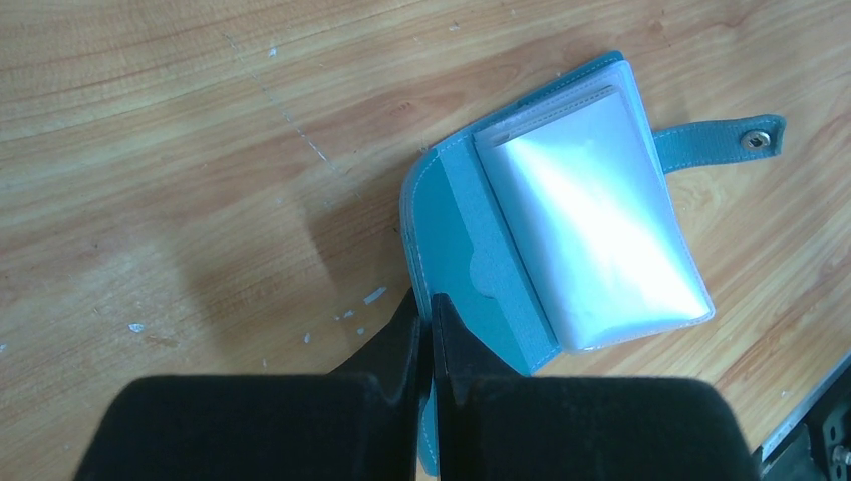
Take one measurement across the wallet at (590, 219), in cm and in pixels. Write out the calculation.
Real span ≈ 11.1 cm
Opposite edges: (426, 152), (693, 262)
Span in the image = √((693 − 426)² + (262 − 152)²) = 289 px
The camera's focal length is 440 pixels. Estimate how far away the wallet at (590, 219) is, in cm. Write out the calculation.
Depth = focal length × real span ÷ span in the image = 440 × 11.1 ÷ 289 = 16.9 cm
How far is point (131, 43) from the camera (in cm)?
11.4
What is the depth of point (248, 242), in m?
0.132
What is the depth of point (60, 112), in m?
0.109
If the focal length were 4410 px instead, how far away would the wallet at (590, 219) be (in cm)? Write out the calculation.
Depth = focal length × real span ÷ span in the image = 4410 × 11.1 ÷ 289 = 169.4 cm
